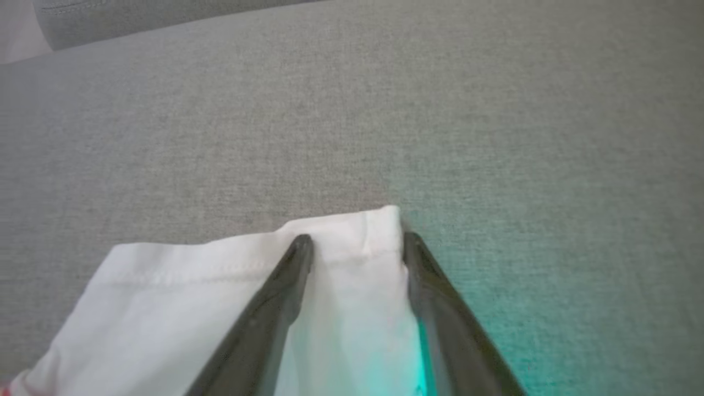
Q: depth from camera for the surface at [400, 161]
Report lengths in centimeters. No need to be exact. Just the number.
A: 11
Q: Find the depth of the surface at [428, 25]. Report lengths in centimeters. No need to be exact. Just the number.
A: 14
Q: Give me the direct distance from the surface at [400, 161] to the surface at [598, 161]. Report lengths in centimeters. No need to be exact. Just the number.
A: 8
